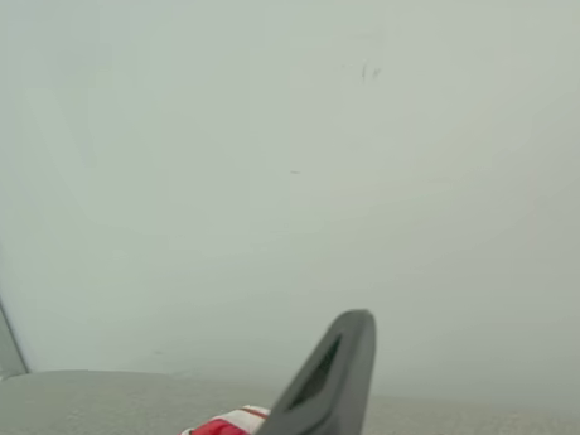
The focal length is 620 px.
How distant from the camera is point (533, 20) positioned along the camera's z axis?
500 mm

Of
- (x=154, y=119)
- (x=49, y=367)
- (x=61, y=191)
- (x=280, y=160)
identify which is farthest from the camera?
(x=49, y=367)

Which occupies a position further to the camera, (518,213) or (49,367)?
(49,367)

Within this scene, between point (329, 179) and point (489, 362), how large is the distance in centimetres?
24.9

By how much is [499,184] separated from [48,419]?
430mm

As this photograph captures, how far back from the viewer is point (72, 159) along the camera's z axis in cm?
86.1

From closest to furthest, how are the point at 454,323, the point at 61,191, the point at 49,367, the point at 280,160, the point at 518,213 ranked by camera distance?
the point at 518,213, the point at 454,323, the point at 280,160, the point at 61,191, the point at 49,367

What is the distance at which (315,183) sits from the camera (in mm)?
666

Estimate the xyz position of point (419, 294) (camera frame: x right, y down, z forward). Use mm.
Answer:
(128, 77, 624)

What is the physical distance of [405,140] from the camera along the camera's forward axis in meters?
0.595

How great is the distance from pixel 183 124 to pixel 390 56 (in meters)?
0.261

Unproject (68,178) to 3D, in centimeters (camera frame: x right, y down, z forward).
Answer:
(-25.9, -4.3, 87.5)

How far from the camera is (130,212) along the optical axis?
0.832 meters

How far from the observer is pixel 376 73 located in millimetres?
598

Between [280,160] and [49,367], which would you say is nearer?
[280,160]

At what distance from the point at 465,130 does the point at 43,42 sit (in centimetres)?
51.6

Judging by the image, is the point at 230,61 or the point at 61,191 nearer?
the point at 230,61

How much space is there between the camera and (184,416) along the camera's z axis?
1.684ft

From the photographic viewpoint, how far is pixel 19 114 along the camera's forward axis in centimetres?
89.0

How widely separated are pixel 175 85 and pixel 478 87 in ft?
1.115

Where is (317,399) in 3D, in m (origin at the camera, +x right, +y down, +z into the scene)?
(0.003, 0.025, 0.087)

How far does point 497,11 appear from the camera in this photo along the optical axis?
0.517 meters

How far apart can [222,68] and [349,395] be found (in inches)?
25.05
